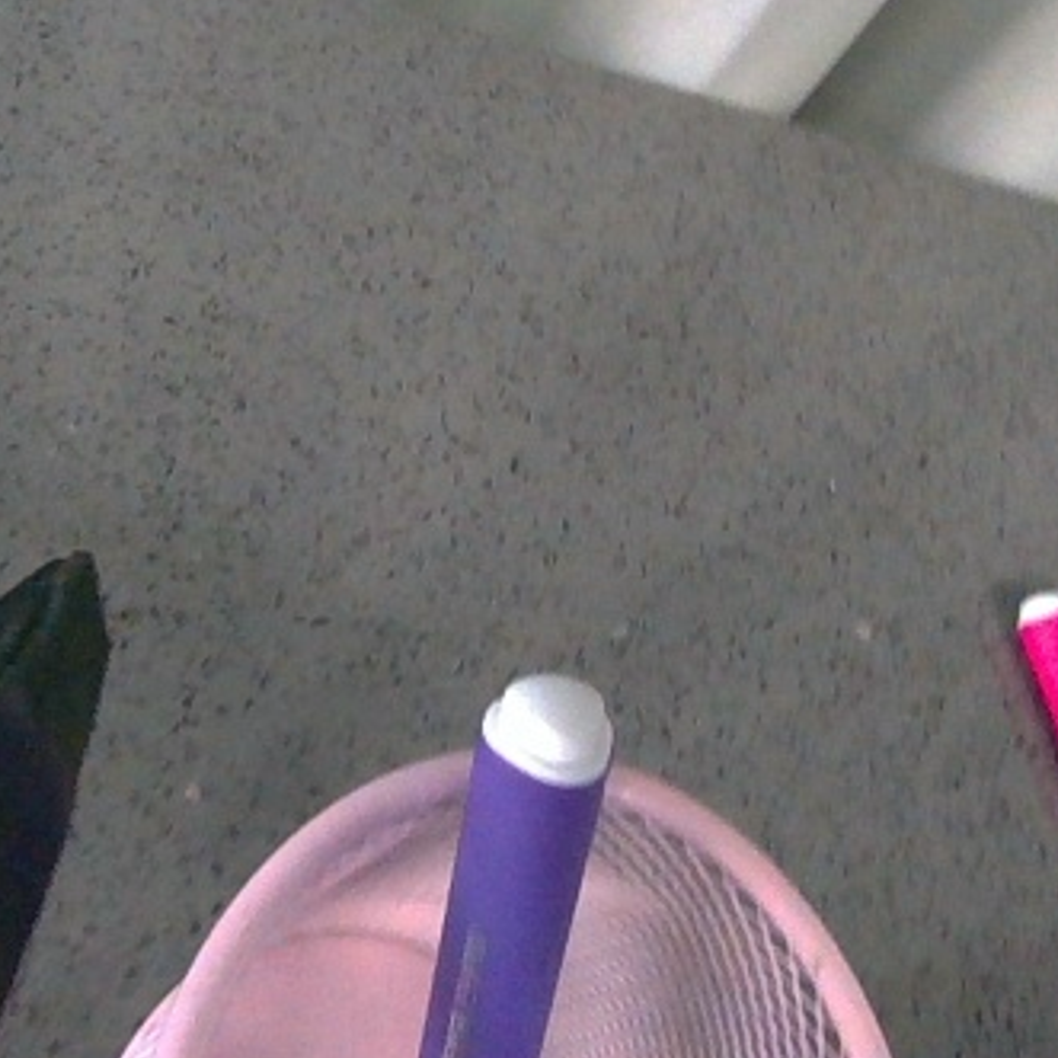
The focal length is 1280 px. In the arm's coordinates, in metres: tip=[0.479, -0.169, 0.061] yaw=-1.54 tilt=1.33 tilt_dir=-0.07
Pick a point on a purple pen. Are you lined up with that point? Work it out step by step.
Purple pen: at (513, 902)
Where the gripper would land, going straight down: (362, 890)
Error right in the image: about 0.015 m
Error up in the image: about -0.002 m
Image right, in the arm's axes = (cos(yaw), sin(yaw)) = (cos(-1.54), sin(-1.54)) = (0.031, -1.000)
Image up, in the arm's axes = (-sin(yaw), cos(yaw)) = (1.000, 0.031)
Move = error right * image right + error up * image up = 0.015 * (0.031, -1.000) + (-0.002) * (1.000, 0.031) = (-0.002, -0.015) m
Goal = tip + move = (0.479, -0.169) + (-0.002, -0.015) = (0.477, -0.184) m
Distance to move = sqrt((-0.002)^2 + (-0.015)^2) = 0.015 m
Lined up (within 0.02 m)? 0.015 < 0.02, so yes
